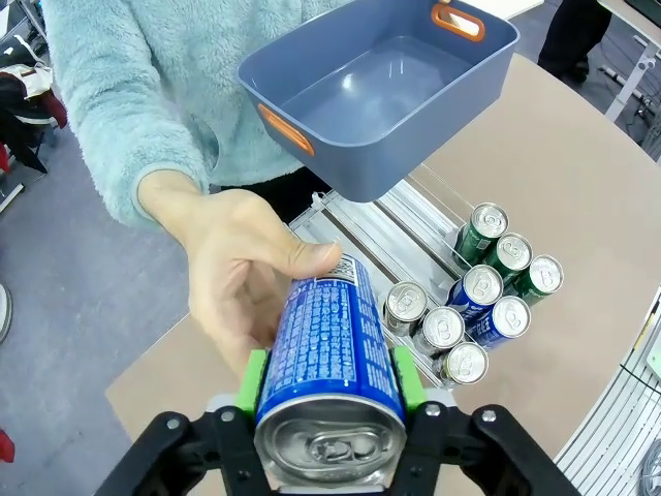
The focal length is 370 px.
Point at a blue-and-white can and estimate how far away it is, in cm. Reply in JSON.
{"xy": [332, 429], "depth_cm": 10.0}
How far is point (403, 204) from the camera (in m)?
0.630
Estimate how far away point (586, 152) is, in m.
0.651
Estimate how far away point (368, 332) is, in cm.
13.3
